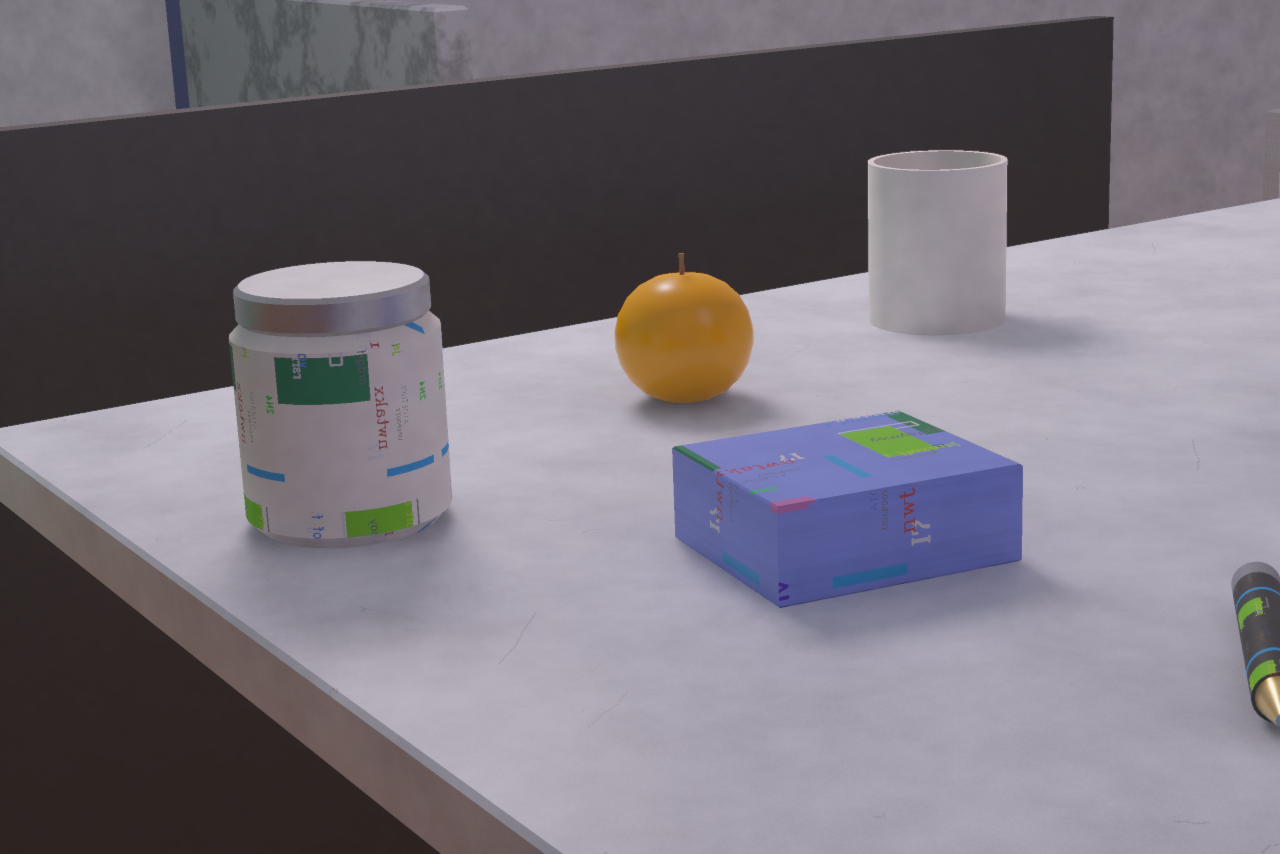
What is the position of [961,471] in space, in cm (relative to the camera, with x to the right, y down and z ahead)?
(11.6, 1.6, 72.5)

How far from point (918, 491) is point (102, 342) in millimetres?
664

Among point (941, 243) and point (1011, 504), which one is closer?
point (1011, 504)

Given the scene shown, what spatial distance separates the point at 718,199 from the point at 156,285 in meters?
0.42

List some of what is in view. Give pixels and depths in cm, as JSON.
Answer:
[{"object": "jar", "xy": [340, 403], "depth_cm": 76.5}, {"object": "mug", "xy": [937, 242], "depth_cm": 107.9}]

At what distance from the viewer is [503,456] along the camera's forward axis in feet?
2.95

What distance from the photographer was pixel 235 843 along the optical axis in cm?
134.2

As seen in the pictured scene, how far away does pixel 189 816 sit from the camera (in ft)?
4.33

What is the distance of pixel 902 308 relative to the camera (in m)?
1.10

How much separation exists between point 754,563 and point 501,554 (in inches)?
4.26

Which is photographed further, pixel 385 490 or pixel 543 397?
pixel 543 397

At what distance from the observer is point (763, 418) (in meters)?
0.94

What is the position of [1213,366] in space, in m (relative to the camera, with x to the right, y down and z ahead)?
(0.286, -0.030, 1.005)

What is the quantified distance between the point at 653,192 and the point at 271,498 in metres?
0.68

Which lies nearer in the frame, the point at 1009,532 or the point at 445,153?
the point at 1009,532

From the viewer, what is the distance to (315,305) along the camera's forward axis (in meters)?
0.76

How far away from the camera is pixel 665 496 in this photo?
2.736ft

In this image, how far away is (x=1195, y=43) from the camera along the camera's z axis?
431.7cm
